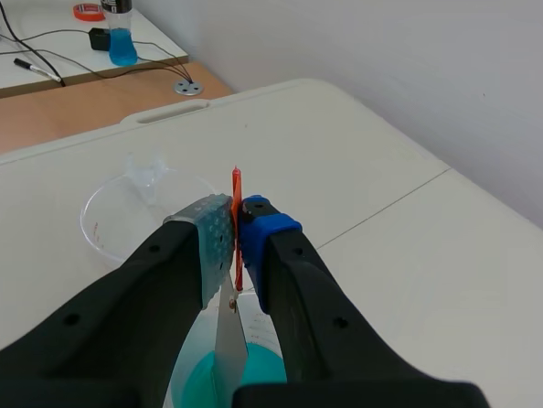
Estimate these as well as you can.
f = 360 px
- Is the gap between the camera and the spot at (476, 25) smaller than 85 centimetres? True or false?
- True.
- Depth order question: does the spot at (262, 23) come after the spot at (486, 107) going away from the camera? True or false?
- True.
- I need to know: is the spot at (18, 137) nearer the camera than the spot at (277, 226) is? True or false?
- False.
